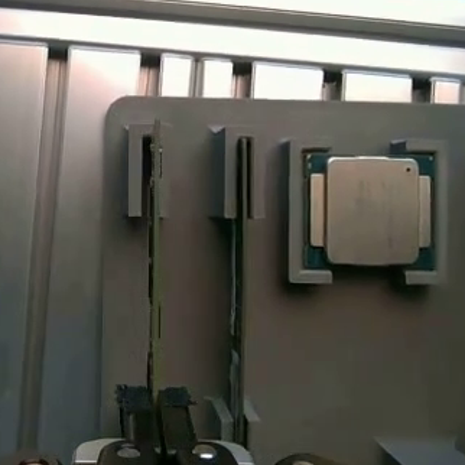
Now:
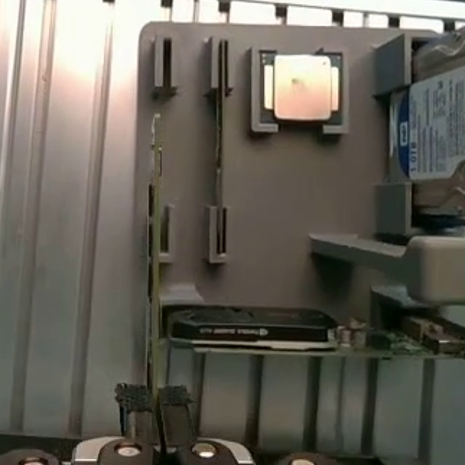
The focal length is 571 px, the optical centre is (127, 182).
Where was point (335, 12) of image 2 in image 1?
[417, 78]
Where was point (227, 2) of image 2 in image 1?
[247, 62]
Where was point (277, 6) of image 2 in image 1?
[327, 69]
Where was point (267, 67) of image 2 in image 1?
[315, 176]
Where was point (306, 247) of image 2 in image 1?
[374, 460]
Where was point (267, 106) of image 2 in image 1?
[315, 241]
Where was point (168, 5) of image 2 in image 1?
[152, 66]
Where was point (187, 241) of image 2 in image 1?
hidden
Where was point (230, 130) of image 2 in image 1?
[252, 274]
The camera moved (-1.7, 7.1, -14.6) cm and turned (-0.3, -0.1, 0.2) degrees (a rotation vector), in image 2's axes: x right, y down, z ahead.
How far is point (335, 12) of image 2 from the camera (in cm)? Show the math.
In image 1: (417, 78)
Lens distortion: small
Without the rotation = (417, 78) rotated by (0.3, 0.1, -0.2) degrees = (418, 74)
Parallax in x = 418 - 335 = 83 px
Pixels from centre = 418 - 127 = 291 px
Depth = (focal length · move right - pixels from centre · move ahead) / parallax = (571 · (-1.7) - 291 · (-14.6)) / 83 = (-970.7 - (-4248.6)) / 83 = 3277.9 / 83 = 39.5 cm
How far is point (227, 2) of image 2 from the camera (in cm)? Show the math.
In image 1: (247, 62)
Lens distortion: small
Without the rotation = (247, 62) rotated by (0.3, 0.1, -0.2) degrees = (248, 58)
Parallax in y = 58 - 2 = 56 px
Pixels from centre = 58 - 182 = -124 px
Depth = (focal length · move down - pixels from centre · move ahead) / parallax = (571 · 7.1 - (-124) · (-14.6)) / 56 = (4054.1 - 1810.4) / 56 = 2243.7 / 56 = 40.1 cm
